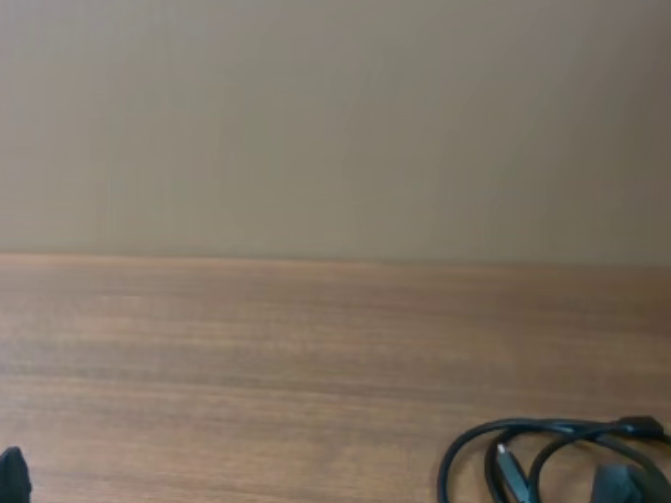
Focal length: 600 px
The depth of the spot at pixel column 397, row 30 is 55 centimetres.
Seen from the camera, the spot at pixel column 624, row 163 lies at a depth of 58 centimetres.
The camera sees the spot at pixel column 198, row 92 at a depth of 59 centimetres.
